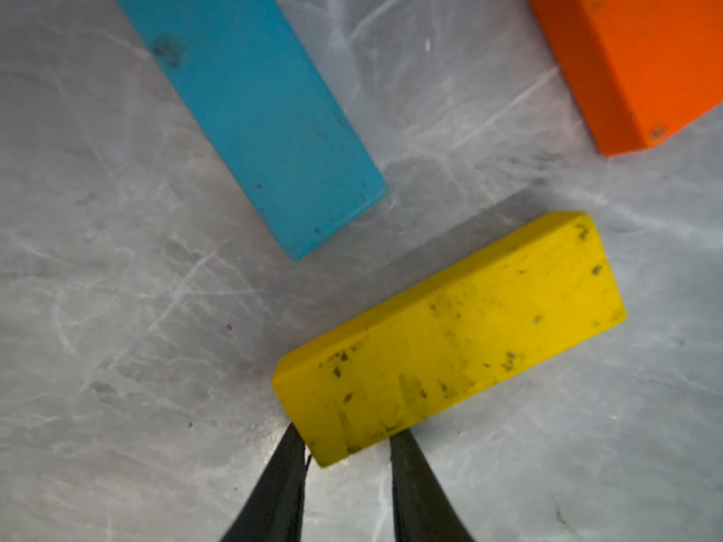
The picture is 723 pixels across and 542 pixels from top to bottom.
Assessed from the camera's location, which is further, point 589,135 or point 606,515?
point 606,515

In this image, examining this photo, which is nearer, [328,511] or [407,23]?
[407,23]

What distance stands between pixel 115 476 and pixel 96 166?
3.75 inches

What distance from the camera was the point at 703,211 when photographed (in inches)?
3.64

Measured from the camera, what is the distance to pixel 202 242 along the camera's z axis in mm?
88

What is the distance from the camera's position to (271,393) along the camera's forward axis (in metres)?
0.098

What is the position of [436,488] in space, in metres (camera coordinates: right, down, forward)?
(0.016, 0.045, 0.069)

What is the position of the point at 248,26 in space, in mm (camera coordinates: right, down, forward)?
(-25, -51, 66)

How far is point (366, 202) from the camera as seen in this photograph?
2.88 inches

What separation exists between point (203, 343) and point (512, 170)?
10.4 cm

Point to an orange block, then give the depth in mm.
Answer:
(647,70), 72 mm

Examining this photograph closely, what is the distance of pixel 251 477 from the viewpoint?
0.338ft

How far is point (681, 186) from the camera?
0.091 meters

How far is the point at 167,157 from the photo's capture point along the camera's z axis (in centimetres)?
8.4

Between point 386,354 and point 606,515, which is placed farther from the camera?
point 606,515

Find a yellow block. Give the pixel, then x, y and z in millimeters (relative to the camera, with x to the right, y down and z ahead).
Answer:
(450, 328), at (23, 14, 80)

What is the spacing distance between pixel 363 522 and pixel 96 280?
4.52 inches

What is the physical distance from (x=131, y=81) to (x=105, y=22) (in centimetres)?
1.5

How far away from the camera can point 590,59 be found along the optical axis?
0.075 metres
